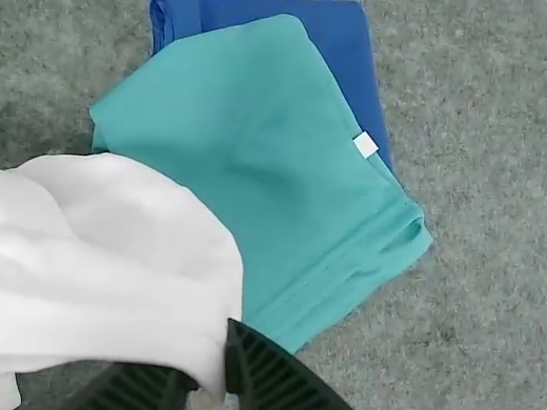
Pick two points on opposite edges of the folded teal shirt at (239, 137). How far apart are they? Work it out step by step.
Actual span ≈ 17.2 cm
Opposite edges: (168, 46), (365, 299)
Apparent span = √((365 − 168)² + (299 − 46)²) = 321 px
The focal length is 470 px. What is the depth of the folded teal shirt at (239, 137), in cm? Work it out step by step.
Depth = focal length × actual span ÷ apparent span = 470 × 17.2 ÷ 321 = 25.2 cm
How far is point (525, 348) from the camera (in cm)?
36.4
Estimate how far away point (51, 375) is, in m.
0.252
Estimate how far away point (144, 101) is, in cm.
24.4
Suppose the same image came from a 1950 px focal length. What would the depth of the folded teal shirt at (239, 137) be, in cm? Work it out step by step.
Depth = focal length × actual span ÷ apparent span = 1950 × 17.2 ÷ 321 = 104.5 cm
